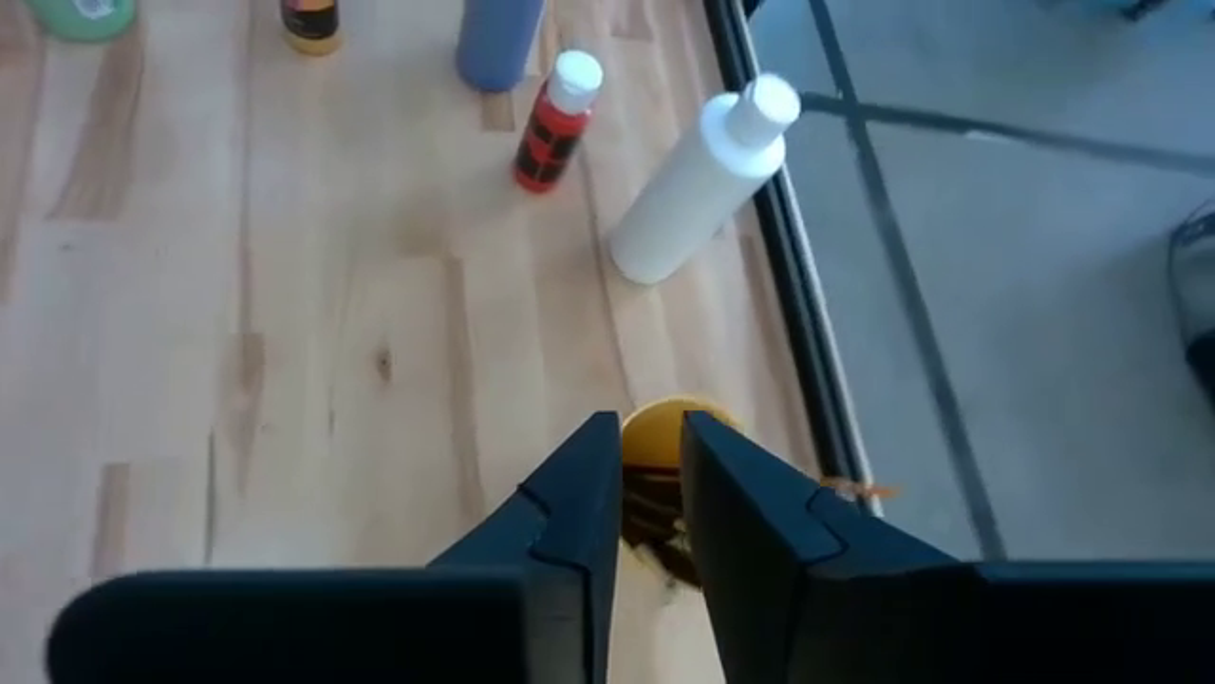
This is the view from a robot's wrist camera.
Input: After rotating the picture a whole turn, is the yellow bottle at 306,31 on the left or right of the yellow cup at 652,428?
Output: left
Input: Splitting the image with a vertical line between the white bottle at 728,154 and the yellow bottle at 306,31, is the yellow bottle at 306,31 in the right or left part?
Output: left
Input: Calling sorted(objects, key=lambda o: o.y) on pixel coordinates with y pointing down, which is last, the yellow cup at 652,428 or the white bottle at 728,154?
Output: the yellow cup
Input: Suppose the image is rotated 180 degrees. Which of the white bottle at 728,154 or the yellow cup at 652,428 would end up nearer the bottom edge?
Output: the white bottle
